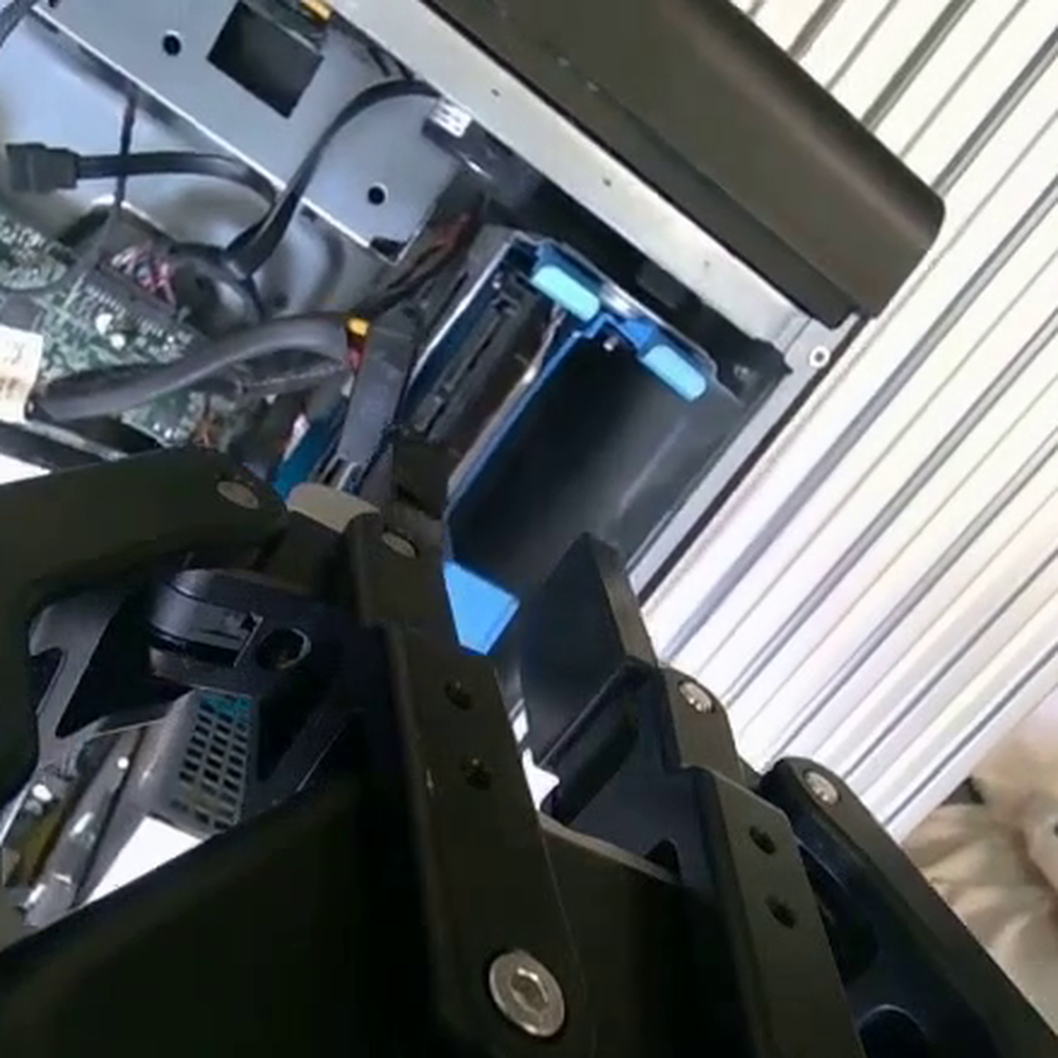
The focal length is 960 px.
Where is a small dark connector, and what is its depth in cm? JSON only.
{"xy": [39, 169], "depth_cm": 28.6}
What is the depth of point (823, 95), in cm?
19.6
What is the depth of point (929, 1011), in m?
0.09
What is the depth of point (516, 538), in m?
0.31
